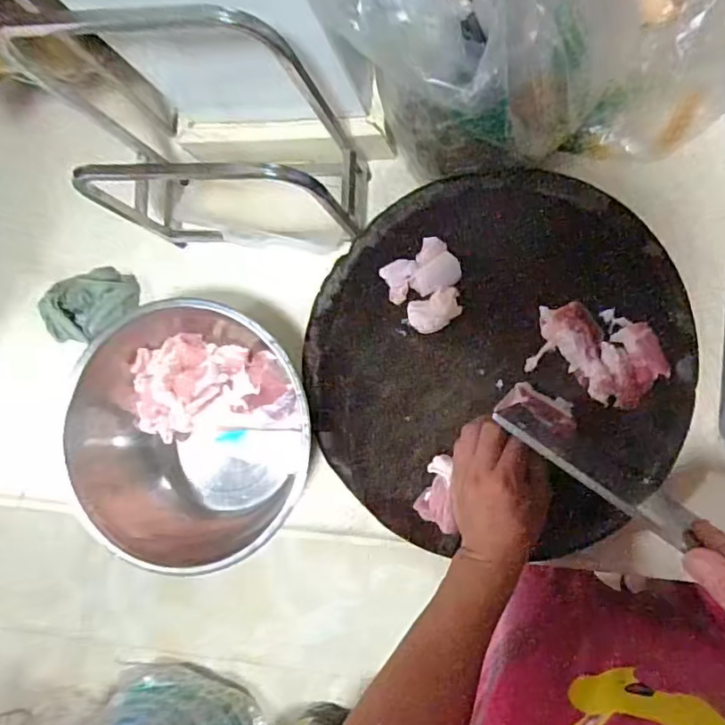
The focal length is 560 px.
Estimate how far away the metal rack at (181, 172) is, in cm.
50.5
